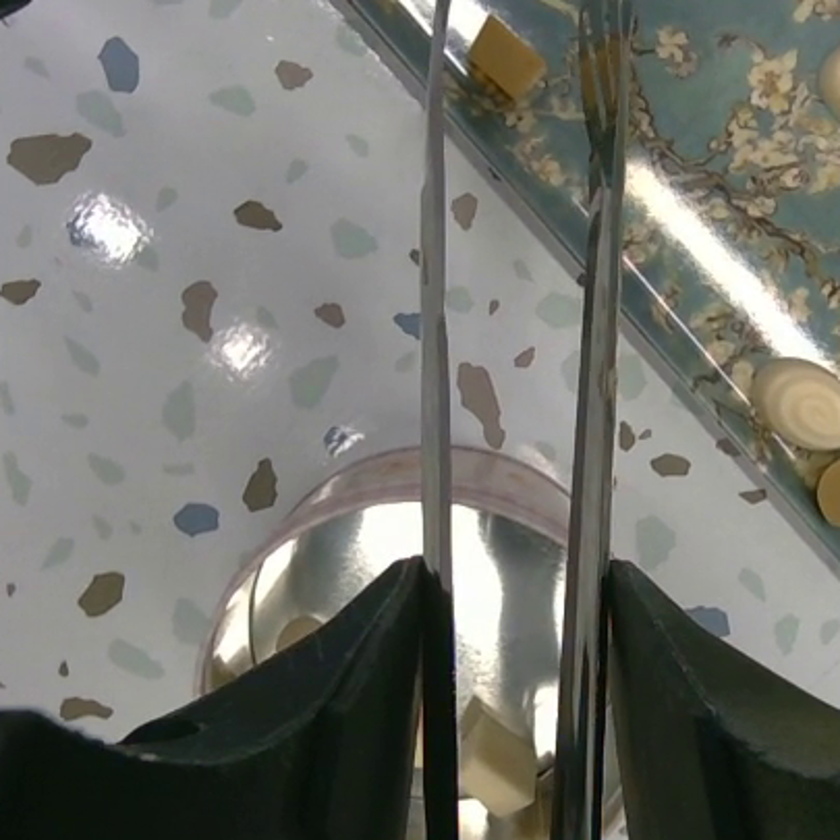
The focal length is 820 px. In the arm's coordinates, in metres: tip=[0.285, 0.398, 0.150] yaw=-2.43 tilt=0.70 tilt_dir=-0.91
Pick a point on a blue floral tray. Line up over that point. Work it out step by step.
Blue floral tray: pixel (793, 235)
Spot straight below the gripper: (506, 495)
Error right in the image ≈ 0.094 m
Error up in the image ≈ 0.076 m
Image right, in the arm's axes = (cos(yaw), sin(yaw)) = (cos(-2.43), sin(-2.43)) = (-0.757, -0.653)
Image up, in the arm's axes = (-sin(yaw), cos(yaw)) = (0.653, -0.757)
Move = error right × image right + error up × image up = 0.094 × (-0.757, -0.653) + 0.076 × (0.653, -0.757) = (-0.022, -0.119) m
Goal = tip + move = (0.285, 0.398) + (-0.022, -0.119) = (0.263, 0.279) m
Length of the move = √((-0.022)² + (-0.119)²) = 0.121 m
Lined up before the move (within 0.02 m)? 0.121 ≥ 0.02, so no
